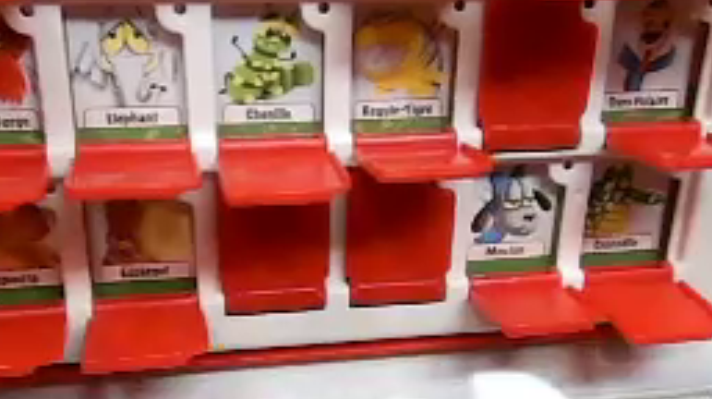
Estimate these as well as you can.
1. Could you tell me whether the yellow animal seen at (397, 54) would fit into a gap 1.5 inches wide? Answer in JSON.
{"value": true}
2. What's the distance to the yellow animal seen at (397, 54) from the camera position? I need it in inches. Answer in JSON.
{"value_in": 9.1}
